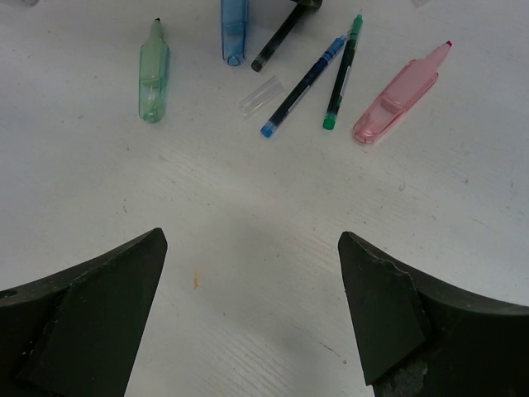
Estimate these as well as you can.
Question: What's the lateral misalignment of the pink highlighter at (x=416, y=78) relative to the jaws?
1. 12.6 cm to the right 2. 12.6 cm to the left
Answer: 1. 12.6 cm to the right

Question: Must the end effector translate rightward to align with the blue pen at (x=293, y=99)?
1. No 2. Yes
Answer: 2. Yes

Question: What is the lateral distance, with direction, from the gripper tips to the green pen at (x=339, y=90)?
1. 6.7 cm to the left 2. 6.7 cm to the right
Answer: 2. 6.7 cm to the right

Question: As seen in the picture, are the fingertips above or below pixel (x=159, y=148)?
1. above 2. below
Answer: 2. below

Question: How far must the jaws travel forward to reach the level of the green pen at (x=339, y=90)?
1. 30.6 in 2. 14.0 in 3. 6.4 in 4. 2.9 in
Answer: 3. 6.4 in

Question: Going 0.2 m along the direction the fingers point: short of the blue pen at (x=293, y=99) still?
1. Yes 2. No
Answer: 2. No

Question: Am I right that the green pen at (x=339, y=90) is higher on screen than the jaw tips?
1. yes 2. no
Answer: 1. yes

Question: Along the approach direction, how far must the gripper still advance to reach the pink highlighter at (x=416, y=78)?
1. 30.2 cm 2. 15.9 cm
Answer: 2. 15.9 cm

